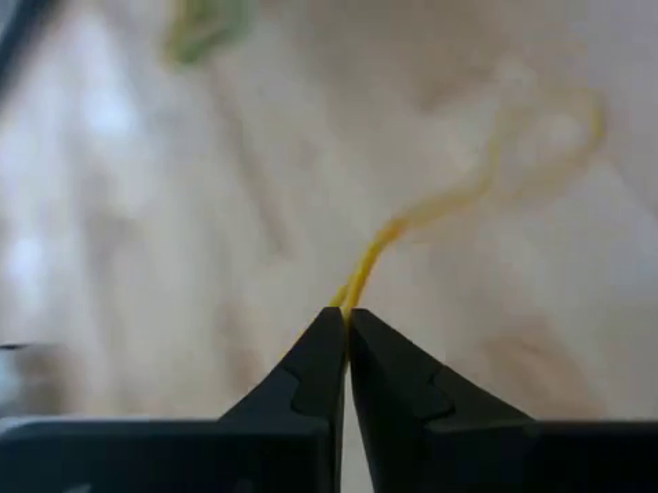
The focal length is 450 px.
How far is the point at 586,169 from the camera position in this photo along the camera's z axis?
0.156 meters

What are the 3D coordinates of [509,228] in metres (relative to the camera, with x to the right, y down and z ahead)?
(0.066, -0.007, 0.168)

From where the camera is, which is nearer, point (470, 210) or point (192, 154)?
point (470, 210)

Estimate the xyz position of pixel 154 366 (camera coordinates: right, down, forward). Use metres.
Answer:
(-0.111, 0.076, 0.276)

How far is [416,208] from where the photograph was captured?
0.190 m

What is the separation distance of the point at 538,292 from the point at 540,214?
28 millimetres

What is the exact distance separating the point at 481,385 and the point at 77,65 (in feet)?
1.434

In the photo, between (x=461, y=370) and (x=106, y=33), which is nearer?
(x=461, y=370)

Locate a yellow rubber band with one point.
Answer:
(522, 137)

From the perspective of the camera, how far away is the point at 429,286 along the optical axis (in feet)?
0.595

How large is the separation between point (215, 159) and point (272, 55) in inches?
2.72

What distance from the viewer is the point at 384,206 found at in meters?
0.199

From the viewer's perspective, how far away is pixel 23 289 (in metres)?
0.404

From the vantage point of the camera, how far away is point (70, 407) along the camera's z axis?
0.326 meters

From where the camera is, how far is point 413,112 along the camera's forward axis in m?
0.197

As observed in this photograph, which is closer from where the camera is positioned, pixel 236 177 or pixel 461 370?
pixel 461 370

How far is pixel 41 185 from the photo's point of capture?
1.351ft

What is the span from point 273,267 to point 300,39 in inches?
4.96
